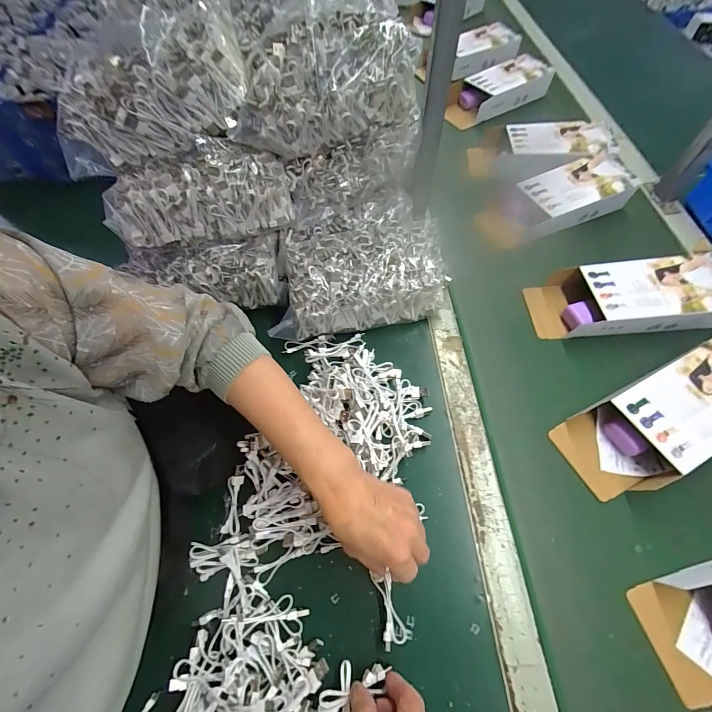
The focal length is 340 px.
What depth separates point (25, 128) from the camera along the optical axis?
56.75 inches

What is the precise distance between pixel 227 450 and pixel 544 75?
3.269 ft

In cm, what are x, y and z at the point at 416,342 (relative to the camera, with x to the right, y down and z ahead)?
(9.0, -2.0, 50.7)

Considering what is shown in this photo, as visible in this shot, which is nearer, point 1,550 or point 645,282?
point 1,550

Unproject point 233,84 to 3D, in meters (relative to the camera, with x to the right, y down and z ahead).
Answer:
(-0.144, -0.318, 0.398)

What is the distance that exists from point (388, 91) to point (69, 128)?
37.3 centimetres

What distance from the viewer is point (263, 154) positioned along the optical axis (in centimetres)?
42.6

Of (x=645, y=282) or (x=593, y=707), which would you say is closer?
(x=593, y=707)

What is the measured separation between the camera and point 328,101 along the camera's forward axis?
39.5 centimetres

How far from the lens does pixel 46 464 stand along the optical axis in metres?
0.215

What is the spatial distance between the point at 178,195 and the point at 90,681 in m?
0.454

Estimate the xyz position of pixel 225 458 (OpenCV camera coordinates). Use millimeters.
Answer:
(-151, 118, 390)

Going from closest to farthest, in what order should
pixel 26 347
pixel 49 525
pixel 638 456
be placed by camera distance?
1. pixel 26 347
2. pixel 49 525
3. pixel 638 456

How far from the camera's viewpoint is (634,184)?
57.4cm

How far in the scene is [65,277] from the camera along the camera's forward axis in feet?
0.705

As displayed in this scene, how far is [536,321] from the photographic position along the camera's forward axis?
50.5cm

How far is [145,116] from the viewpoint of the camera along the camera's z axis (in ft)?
1.262

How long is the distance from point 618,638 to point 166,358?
0.502 m

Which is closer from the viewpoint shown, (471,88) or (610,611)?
(610,611)

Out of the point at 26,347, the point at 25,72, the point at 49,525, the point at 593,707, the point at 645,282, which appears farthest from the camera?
the point at 25,72

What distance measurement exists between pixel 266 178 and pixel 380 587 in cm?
48.7

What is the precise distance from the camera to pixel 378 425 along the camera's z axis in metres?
0.416

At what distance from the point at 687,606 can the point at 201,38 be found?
0.783m
